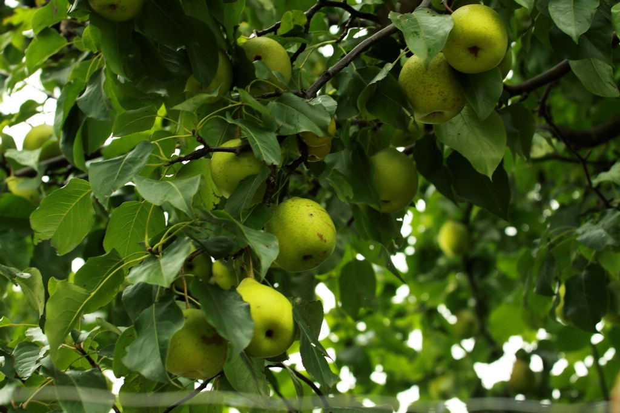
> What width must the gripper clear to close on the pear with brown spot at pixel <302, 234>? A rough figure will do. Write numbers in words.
six centimetres
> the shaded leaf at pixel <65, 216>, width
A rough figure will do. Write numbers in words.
six centimetres
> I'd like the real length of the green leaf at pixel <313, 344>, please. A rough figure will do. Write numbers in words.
eight centimetres
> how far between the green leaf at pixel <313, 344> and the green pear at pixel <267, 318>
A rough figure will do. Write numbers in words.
eight centimetres
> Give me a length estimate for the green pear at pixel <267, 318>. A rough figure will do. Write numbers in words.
six centimetres
